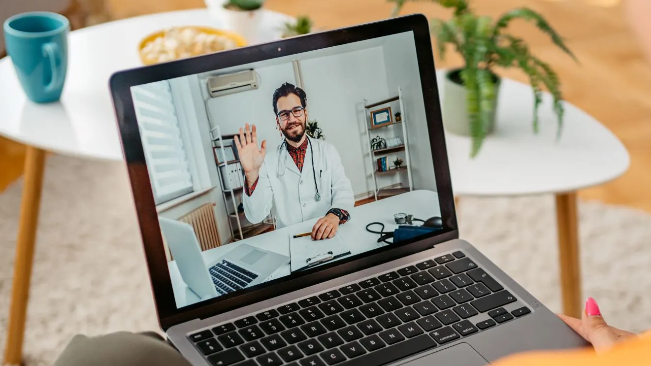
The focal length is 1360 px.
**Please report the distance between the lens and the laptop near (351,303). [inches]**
47.7 in

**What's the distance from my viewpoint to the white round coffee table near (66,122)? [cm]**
156.9 cm

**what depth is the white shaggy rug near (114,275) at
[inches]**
74.4 in

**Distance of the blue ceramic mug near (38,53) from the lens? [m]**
1.557 m

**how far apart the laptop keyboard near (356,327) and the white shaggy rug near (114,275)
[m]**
0.784 m

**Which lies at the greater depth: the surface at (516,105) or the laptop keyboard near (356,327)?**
the surface at (516,105)

